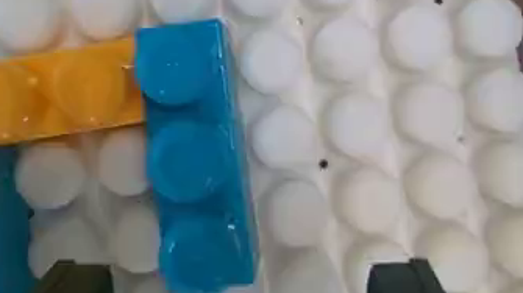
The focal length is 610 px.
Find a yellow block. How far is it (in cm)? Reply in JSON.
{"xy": [53, 95], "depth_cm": 19.7}
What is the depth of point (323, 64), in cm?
24.8
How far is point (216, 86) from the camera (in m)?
0.205
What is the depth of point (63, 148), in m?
0.238
